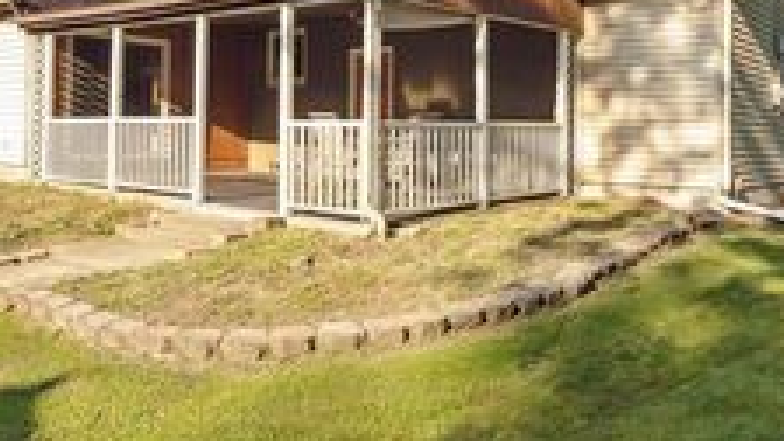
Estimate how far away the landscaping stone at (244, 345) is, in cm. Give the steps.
Edges: (219, 345), (269, 345)
Real span ≈ 34.8 cm
Apparent span = 269 − 219 = 50 px
Focal length ≈ 890 px
Distance = focal length × real span / apparent span = 890 × 34.8 / 50 = 619.4 cm
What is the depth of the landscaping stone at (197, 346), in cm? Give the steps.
Edges: (172, 344), (220, 344)
Real span ≈ 34.1 cm
Apparent span = 220 − 172 = 48 px
Distance = focal length × real span / apparent span = 890 × 34.1 / 48 = 632.3 cm
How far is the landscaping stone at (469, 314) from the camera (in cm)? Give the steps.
Edges: (444, 319), (487, 312)
Real span ≈ 31.2 cm
Apparent span = √((487 − 444)² + (319 − 312)²) = 44 px
Distance = focal length × real span / apparent span = 890 × 31.2 / 44 = 631.1 cm
